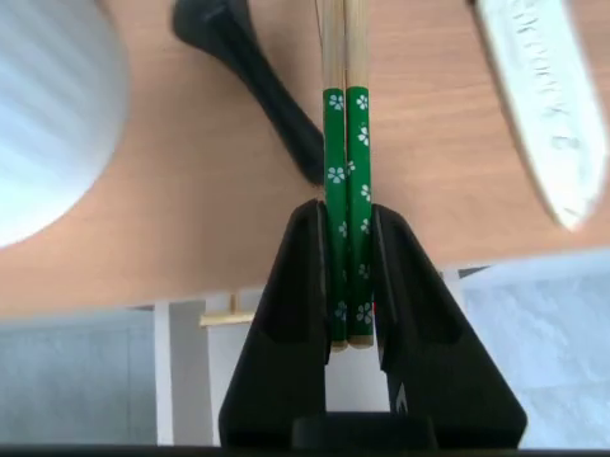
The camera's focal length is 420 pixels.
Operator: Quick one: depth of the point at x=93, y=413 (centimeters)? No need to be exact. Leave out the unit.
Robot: 90
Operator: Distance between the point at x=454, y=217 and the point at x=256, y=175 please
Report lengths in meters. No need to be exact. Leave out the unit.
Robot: 0.10
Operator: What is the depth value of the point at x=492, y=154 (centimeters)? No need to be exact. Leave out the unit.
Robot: 20
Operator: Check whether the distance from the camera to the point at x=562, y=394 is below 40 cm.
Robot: no
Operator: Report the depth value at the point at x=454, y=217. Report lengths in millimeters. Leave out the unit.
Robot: 199
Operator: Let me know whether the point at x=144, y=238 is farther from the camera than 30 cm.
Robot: no
